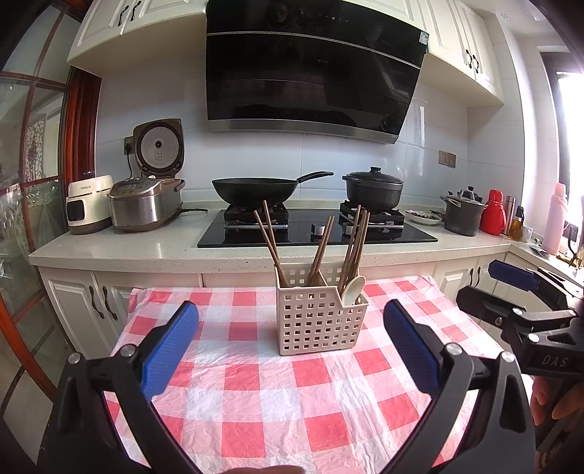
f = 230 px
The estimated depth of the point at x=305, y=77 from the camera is 731mm.
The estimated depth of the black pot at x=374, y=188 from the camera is 759mm.
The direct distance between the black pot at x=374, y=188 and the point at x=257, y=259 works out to 499mm.
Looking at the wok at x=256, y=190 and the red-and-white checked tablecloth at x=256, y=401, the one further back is the wok.
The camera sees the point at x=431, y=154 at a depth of 1144mm.
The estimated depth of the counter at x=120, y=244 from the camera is 569mm.
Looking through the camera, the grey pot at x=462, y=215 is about 778mm away.
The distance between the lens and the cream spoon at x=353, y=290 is 367mm.
